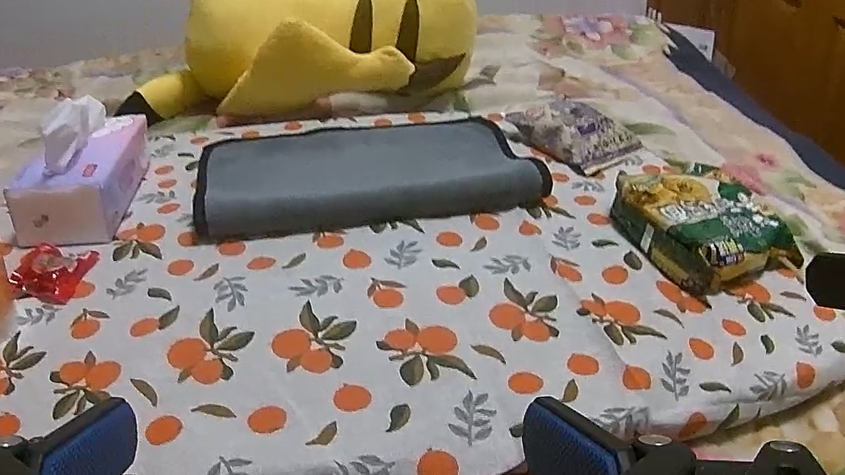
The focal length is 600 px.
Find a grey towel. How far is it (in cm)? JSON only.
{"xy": [361, 182], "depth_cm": 50.4}
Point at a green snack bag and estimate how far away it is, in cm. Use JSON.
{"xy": [704, 222], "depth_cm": 40.7}
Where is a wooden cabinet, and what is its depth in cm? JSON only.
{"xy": [813, 52], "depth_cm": 108.6}
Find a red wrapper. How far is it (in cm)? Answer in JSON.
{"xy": [50, 271], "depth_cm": 42.2}
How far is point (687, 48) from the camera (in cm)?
99.6
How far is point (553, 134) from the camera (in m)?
0.59
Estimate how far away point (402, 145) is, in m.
0.59
